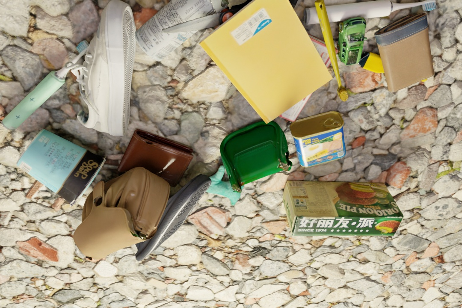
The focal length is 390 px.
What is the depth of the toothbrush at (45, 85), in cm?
65.9
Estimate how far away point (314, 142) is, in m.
0.748
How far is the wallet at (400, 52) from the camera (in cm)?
68.5
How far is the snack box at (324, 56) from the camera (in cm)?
70.3
